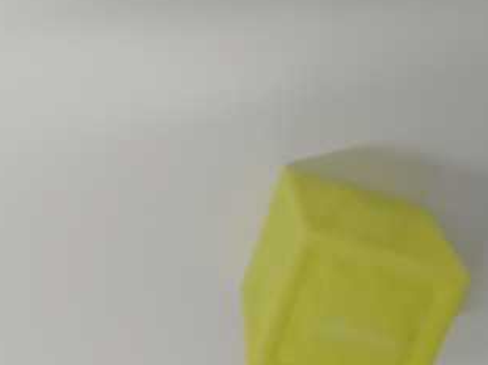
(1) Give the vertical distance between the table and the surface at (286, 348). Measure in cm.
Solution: 5.2 centimetres
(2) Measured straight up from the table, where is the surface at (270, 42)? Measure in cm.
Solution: 0.0 centimetres
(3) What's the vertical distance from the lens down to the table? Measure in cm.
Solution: 27.1 centimetres
